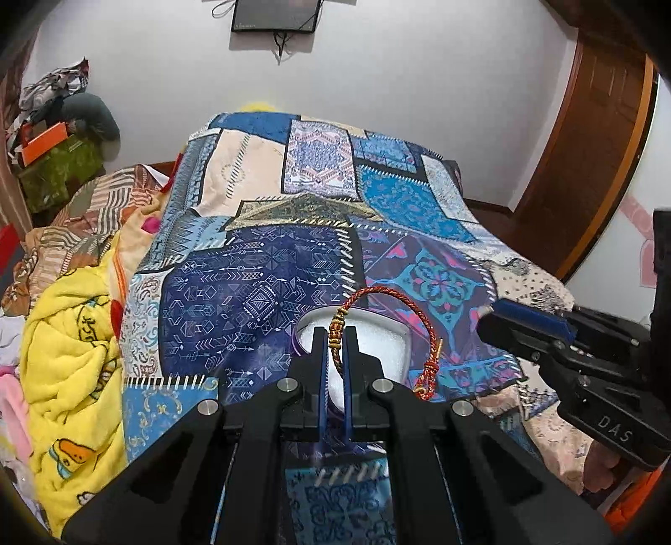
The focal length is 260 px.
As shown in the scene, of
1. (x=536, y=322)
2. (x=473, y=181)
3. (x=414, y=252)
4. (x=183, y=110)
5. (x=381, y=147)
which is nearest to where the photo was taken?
(x=536, y=322)

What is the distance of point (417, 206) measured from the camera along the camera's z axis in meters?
0.585

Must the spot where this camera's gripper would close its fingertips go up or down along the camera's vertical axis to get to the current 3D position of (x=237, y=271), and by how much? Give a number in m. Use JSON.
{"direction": "up", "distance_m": 0.034}

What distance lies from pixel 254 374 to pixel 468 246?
0.427 m

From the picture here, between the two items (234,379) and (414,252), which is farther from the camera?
(414,252)

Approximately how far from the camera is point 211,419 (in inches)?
2.38

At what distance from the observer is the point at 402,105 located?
122.2 centimetres

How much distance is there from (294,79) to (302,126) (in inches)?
27.89

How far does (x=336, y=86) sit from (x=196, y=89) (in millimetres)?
737

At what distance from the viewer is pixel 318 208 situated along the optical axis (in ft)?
1.232

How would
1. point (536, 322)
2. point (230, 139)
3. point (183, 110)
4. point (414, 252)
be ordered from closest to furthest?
1. point (536, 322)
2. point (414, 252)
3. point (230, 139)
4. point (183, 110)

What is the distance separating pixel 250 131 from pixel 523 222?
2149mm

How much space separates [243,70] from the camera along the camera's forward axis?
93.3 cm

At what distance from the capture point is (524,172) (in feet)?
5.444

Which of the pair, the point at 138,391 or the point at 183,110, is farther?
the point at 183,110

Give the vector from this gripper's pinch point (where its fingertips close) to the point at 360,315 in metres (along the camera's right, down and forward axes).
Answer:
(0.021, 0.004, 0.089)

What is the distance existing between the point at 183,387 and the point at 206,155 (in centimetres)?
45.7

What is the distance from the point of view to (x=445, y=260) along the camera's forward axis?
326mm

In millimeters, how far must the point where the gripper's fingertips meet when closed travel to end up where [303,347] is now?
61

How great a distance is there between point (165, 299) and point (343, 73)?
1356mm

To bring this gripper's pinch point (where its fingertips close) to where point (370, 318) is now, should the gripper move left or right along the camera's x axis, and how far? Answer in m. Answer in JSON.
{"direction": "right", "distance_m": 0.030}

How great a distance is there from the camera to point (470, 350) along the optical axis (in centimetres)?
25.2

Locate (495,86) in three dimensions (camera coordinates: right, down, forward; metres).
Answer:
(1.041, -1.202, 1.121)

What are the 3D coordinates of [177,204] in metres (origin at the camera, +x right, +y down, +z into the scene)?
(-0.289, -0.120, 0.394)

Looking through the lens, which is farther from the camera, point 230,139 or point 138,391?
point 230,139

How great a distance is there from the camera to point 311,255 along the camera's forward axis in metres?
0.268

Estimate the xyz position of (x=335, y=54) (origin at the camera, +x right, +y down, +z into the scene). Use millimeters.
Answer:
(-3, -1091, 962)
